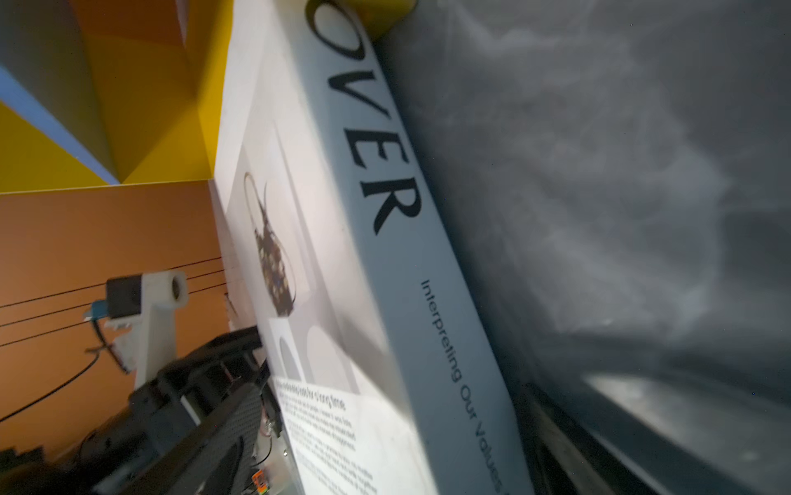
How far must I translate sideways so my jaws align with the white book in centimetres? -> 0.5 cm to the right or so.
